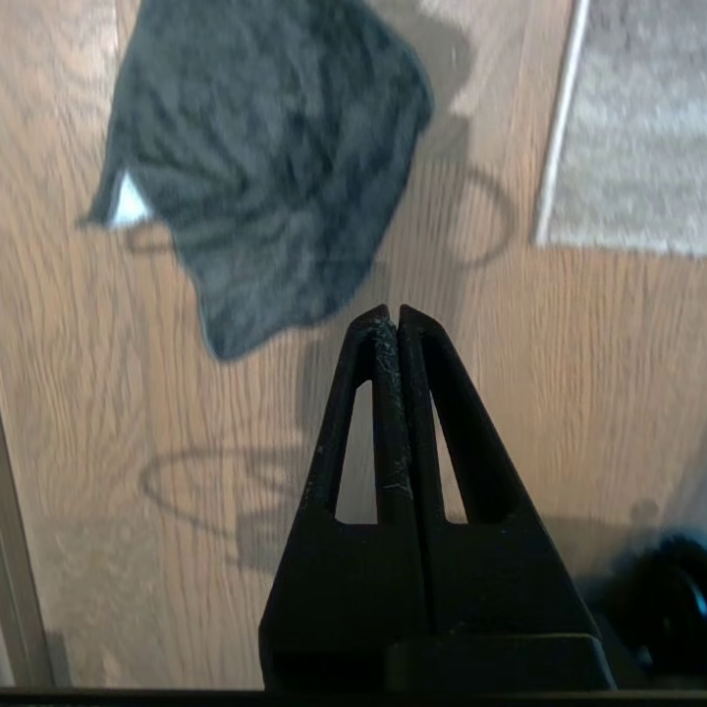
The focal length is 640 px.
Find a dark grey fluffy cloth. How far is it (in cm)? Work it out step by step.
Pixel: (271, 101)
Edges: (111, 120), (392, 213)
Apparent span = √((392 - 111)² + (213 - 120)²) = 296 px
Real span ≈ 19.5 cm
Distance from the camera = focal length × real span / apparent span = 640 × 19.5 / 296 = 42.2 cm
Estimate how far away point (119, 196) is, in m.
0.422
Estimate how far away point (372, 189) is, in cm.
42.8
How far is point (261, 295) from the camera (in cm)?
46.7
